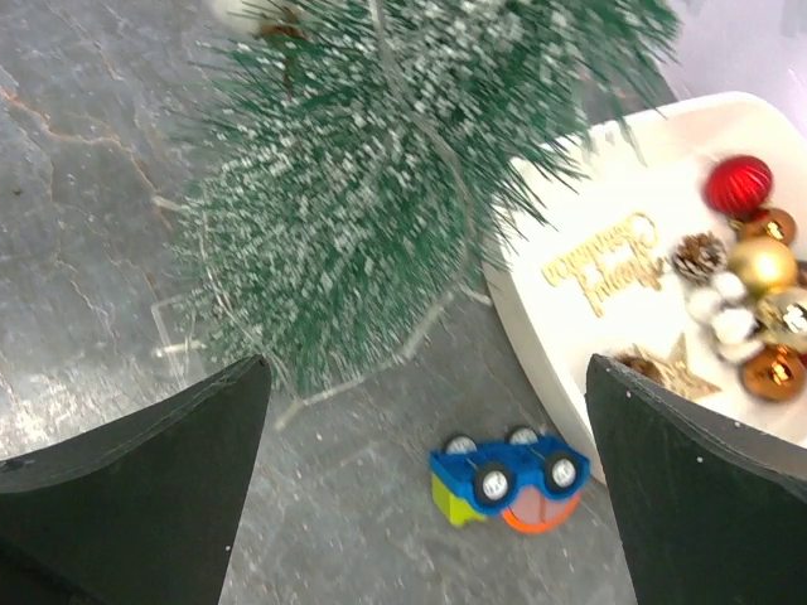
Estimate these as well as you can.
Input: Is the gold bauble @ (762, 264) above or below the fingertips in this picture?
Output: Above.
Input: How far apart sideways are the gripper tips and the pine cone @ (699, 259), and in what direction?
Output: 23.2 centimetres right.
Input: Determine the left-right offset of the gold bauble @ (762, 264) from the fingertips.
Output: 28.9 centimetres right.
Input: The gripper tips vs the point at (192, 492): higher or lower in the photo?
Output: Higher.
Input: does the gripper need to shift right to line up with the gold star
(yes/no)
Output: Yes.
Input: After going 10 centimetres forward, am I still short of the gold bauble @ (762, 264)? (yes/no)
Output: Yes.
